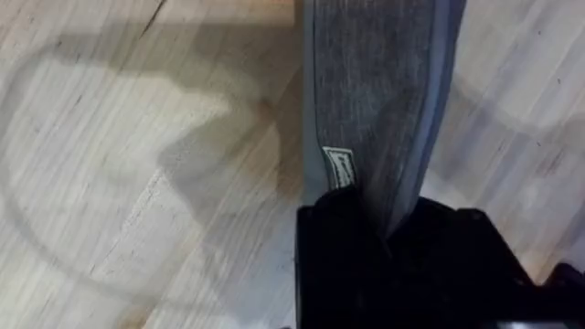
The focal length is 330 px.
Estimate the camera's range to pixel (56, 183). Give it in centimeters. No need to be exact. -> 20cm
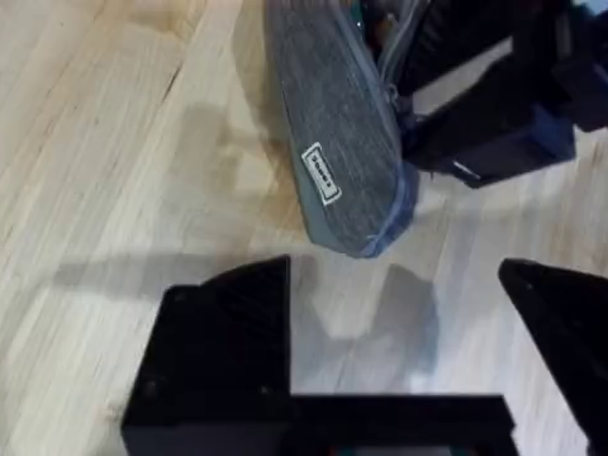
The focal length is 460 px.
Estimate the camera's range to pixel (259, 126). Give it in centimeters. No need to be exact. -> 33cm
